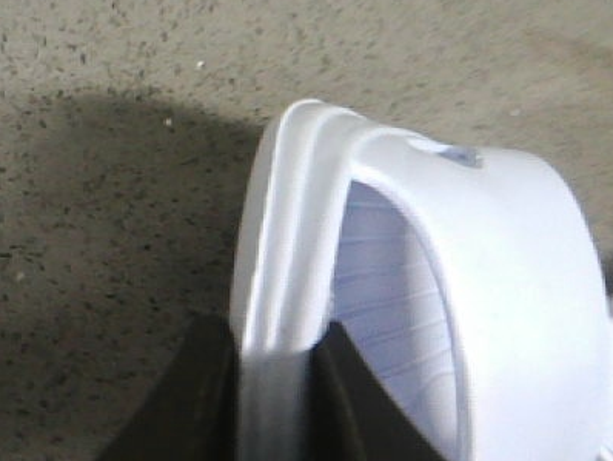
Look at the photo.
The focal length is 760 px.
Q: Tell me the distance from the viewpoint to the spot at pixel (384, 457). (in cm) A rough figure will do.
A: 8cm
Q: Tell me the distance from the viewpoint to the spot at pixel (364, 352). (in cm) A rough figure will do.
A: 17cm
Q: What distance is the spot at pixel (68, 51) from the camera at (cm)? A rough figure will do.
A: 21cm
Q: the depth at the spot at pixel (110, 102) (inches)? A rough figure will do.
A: 9in
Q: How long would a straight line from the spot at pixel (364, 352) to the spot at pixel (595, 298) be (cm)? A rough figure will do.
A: 5cm
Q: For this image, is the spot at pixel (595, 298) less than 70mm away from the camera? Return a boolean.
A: false
